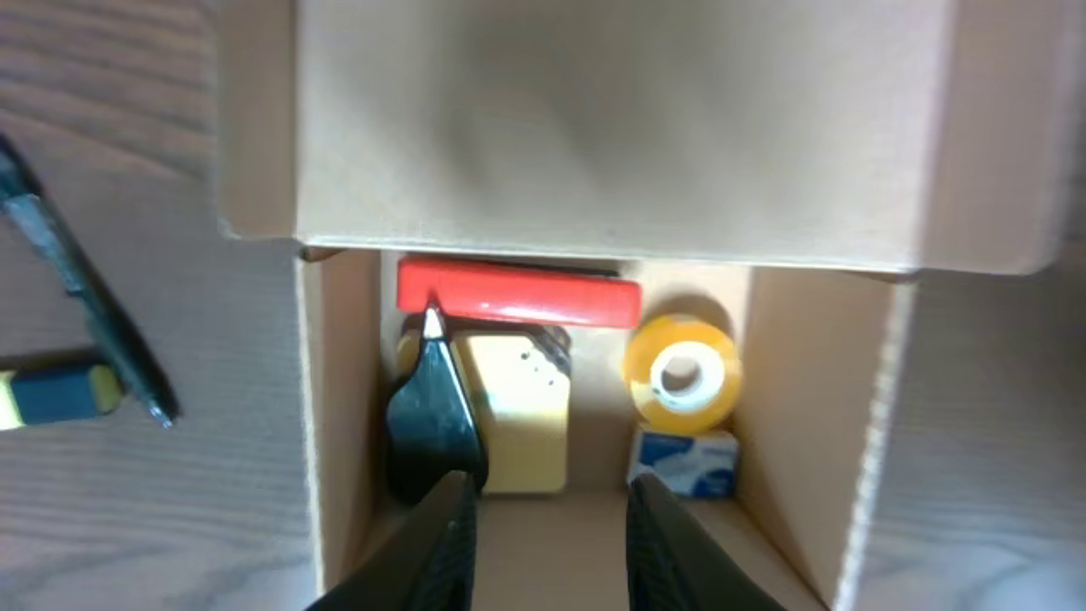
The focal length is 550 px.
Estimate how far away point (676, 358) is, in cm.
27.6
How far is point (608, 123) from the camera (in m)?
0.166
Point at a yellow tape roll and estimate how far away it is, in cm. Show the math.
Pixel: (684, 409)
Endpoints: (623, 375), (742, 375)
Apparent span = 742 - 623 = 119 px
True span ≈ 5.9 cm
Depth = focal length · true span / apparent span = 550 · 5.9 / 119 = 27.3 cm
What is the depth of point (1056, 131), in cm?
14.4
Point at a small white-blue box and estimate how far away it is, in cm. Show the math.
Pixel: (691, 460)
Endpoints: (631, 458), (736, 467)
Apparent span = √((736 - 631)² + (467 - 458)²) = 105 px
True span ≈ 5.6 cm
Depth = focal length · true span / apparent span = 550 · 5.6 / 105 = 29.3 cm
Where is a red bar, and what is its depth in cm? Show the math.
Pixel: (487, 291)
Endpoints: (397, 282), (640, 306)
Apparent span = √((640 - 397)² + (306 - 282)²) = 244 px
True span ≈ 10.5 cm
Depth = focal length · true span / apparent span = 550 · 10.5 / 244 = 23.7 cm
